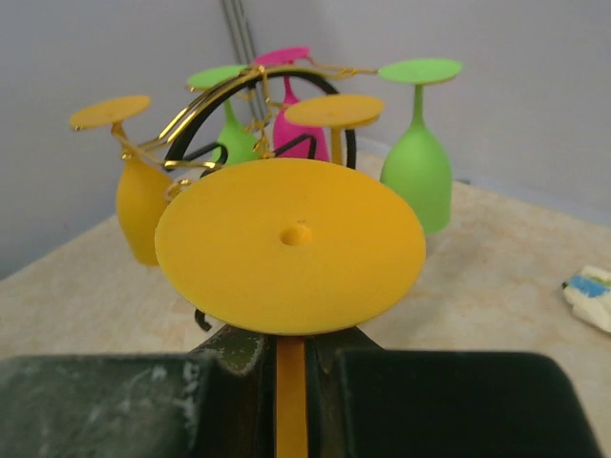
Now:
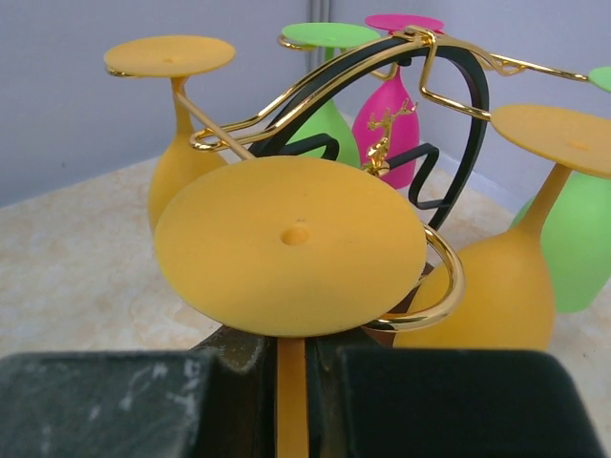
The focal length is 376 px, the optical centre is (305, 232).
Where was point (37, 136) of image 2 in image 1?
[40, 207]
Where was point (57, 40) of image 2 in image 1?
[41, 129]
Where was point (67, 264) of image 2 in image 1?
[83, 295]
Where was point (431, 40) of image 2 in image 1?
[262, 70]
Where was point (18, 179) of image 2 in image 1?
[32, 245]
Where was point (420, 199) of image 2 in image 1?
hidden
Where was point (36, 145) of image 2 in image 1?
[41, 214]
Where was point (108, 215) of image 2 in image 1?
[107, 253]
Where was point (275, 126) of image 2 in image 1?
[176, 142]
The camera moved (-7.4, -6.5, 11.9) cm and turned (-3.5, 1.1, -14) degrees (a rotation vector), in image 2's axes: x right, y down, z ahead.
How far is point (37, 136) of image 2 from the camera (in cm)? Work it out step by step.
Match in image 1: (40, 207)
Lens distortion: small
With the camera's turn undone = (40, 207) rotated by (3.5, -1.1, 14) degrees = (43, 117)
Parallax in y = 117 - 136 = -19 px
Pixels from centre = 117 - 232 = -115 px
Depth = (focal length * move down - pixels from centre * move ahead) / parallax = (376 * (-6.5) - (-115) * 11.9) / (-19) = (-2444 - (-1368.5)) / (-19) = -1075.5 / (-19) = 56.6 cm
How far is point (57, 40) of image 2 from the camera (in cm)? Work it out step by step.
Match in image 1: (41, 129)
Lens distortion: small
With the camera's turn undone = (41, 129) rotated by (3.5, -1.1, 14) degrees = (61, 38)
Parallax in x = 61 - 57 = 4 px, too small to triangulate
Depth: about 52.1 cm
